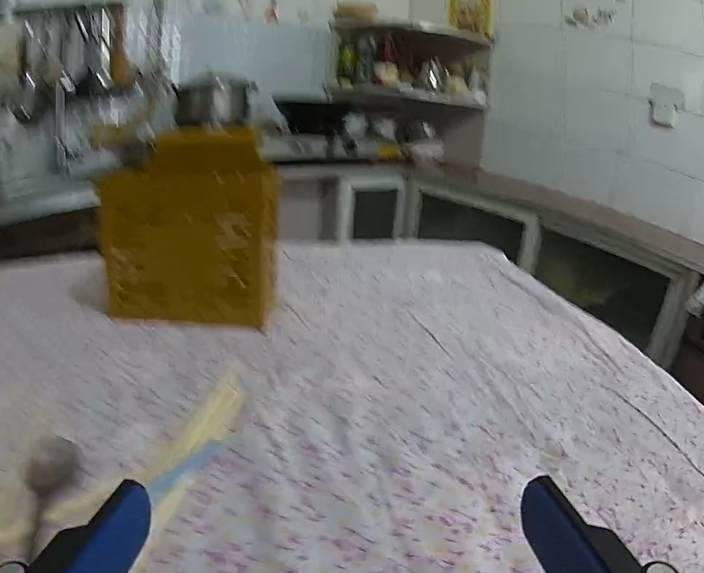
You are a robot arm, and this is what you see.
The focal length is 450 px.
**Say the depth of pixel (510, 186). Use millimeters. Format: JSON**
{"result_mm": 1612}

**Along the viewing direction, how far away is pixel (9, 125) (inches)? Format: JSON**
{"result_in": 42.8}

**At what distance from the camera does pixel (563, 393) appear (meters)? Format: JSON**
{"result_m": 0.319}

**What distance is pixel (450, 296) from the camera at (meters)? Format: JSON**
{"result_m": 0.483}

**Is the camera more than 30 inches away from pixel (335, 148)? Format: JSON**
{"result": true}

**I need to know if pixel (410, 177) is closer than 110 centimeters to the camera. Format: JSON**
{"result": false}

